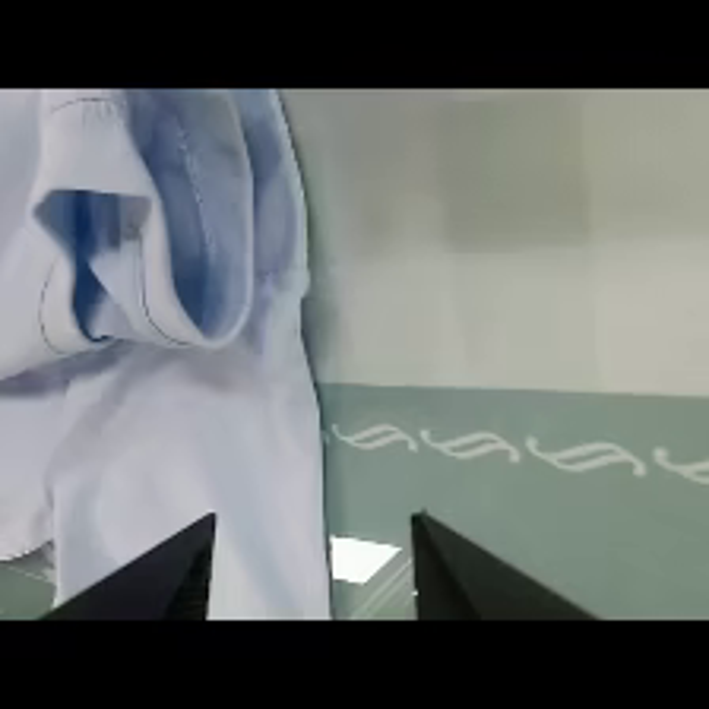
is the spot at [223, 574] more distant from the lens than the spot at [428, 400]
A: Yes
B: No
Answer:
A
